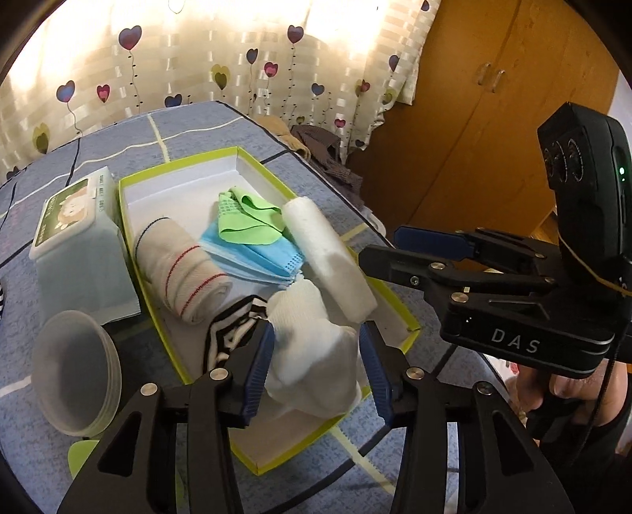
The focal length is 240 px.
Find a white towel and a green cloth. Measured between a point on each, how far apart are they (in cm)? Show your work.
White towel: at (332, 263), depth ≈ 17.5 cm
Green cloth: at (249, 220), depth ≈ 18.3 cm
Gap across the image ≈ 7.2 cm
Depth gap = 18.3 - 17.5 = 0.8 cm
Straight-line distance = sqrt(gap across the image^2 + depth gap^2) = sqrt(7.2^2 + 0.8^2) = 7.2 cm
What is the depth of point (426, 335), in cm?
20.4
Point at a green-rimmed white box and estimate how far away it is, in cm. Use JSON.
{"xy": [183, 189], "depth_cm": 23.9}
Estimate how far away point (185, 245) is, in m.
0.144
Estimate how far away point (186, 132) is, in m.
0.327
